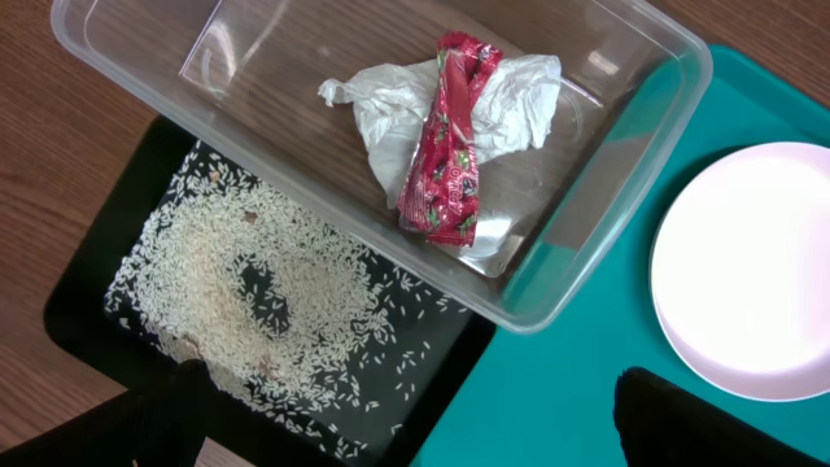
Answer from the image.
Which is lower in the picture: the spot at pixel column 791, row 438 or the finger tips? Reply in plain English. The spot at pixel column 791, row 438 is lower in the picture.
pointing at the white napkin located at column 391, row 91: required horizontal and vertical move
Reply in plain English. 1.6 cm to the left and 3.8 cm up, roughly.
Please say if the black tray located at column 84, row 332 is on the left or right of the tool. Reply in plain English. From what I can see, left.
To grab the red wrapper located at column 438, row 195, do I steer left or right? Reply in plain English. The red wrapper? right.
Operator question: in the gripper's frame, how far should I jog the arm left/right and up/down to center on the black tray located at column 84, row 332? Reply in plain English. The sideways and vertical offset from the gripper's axis to the black tray located at column 84, row 332 is 24.3 cm to the left and 12.7 cm down.
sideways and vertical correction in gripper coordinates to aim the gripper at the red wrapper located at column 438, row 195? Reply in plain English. Aligning the claw with the red wrapper located at column 438, row 195 in the gripper frame takes 1.4 cm to the right and 2.3 cm down.
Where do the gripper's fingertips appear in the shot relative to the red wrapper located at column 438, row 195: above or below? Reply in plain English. In the shot, the gripper's fingertips are below the red wrapper located at column 438, row 195.
